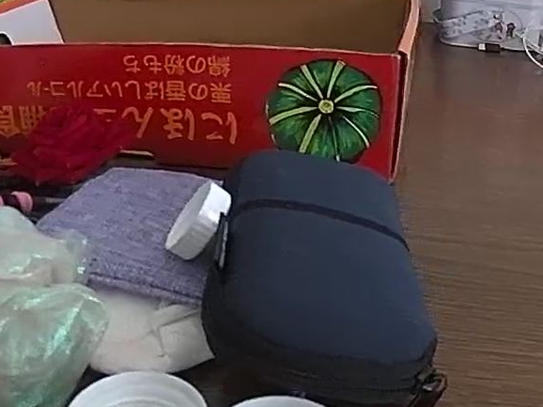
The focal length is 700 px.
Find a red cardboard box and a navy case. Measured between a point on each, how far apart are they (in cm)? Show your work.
Red cardboard box: at (218, 74), depth ≈ 34.5 cm
Navy case: at (312, 304), depth ≈ 20.0 cm
Gap in the image plane ≈ 11.8 cm
Depth gap = 34.5 − 20.0 = 14.5 cm
Straight-line distance = √(gap in the image plane² + depth gap²) = √(11.8² + 14.5²) = 18.7 cm
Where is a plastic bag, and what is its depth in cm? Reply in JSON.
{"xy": [9, 333], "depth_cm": 18.9}
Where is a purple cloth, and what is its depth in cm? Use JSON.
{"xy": [124, 210], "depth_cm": 27.9}
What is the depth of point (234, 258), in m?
0.215
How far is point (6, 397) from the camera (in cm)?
19.5
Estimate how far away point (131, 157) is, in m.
0.385
